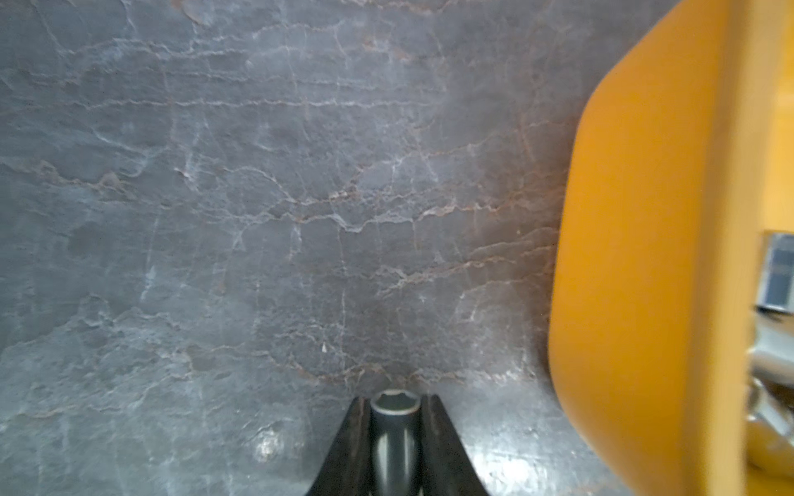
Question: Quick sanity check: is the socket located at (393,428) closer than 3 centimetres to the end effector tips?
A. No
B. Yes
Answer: B

